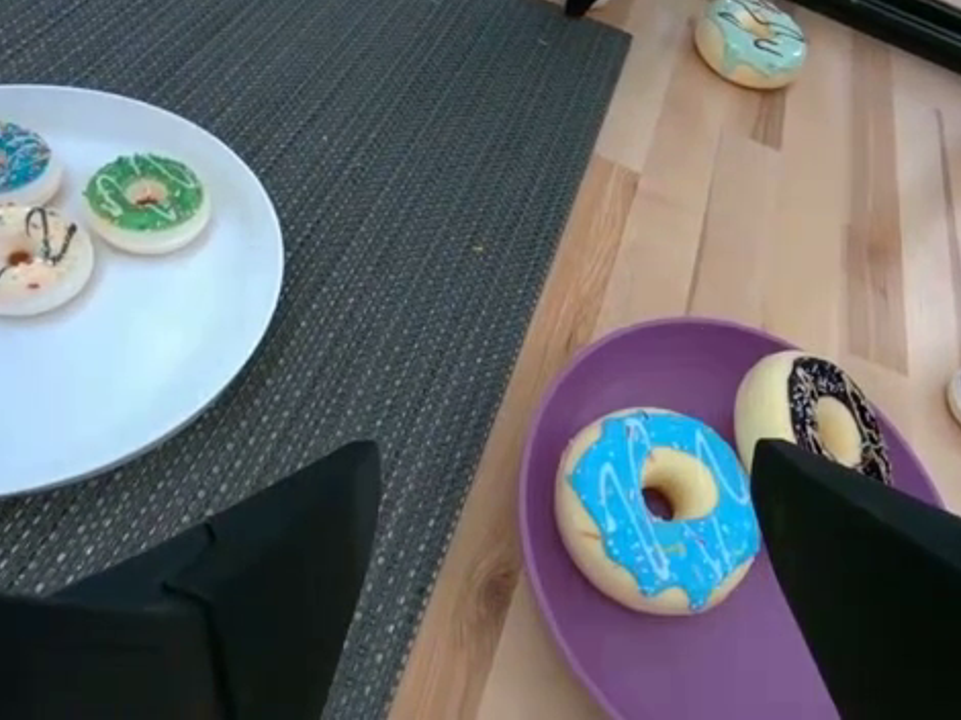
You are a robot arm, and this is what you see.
Operator: Assuming the lens faces south, is the brown-and-cream donut at (818, 416) east or west of the blue-iced donut at (655, 508)?
Robot: west
Operator: Starting at the blue-iced donut at (655, 508) in the picture, which horizontal direction leads away from the brown-and-cream donut at (818, 416), left or right?
Robot: left
